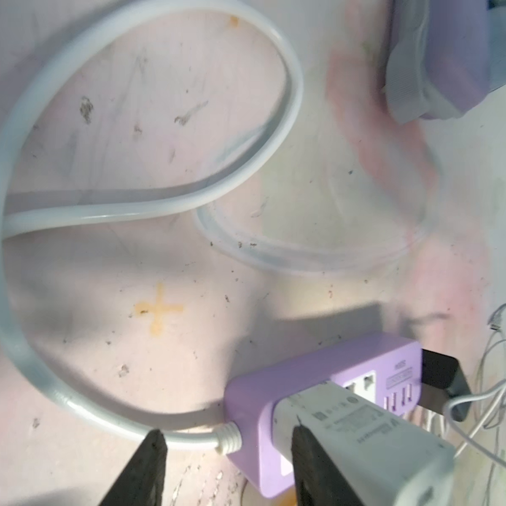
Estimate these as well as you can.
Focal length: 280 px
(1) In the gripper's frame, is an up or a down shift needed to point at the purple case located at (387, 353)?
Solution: down
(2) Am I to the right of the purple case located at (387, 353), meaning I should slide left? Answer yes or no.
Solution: No
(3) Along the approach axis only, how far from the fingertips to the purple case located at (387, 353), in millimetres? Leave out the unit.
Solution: 85
